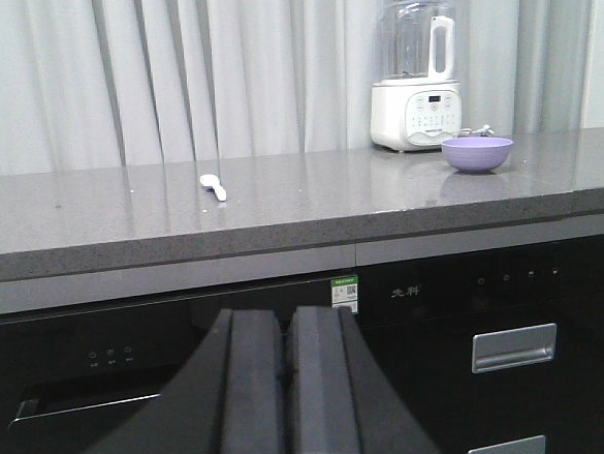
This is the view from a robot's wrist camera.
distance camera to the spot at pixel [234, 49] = 127 cm
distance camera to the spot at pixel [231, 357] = 9 cm
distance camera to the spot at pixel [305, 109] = 136 cm
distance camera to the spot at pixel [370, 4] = 131 cm
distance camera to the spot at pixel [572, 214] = 88 cm
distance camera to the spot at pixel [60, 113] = 124 cm
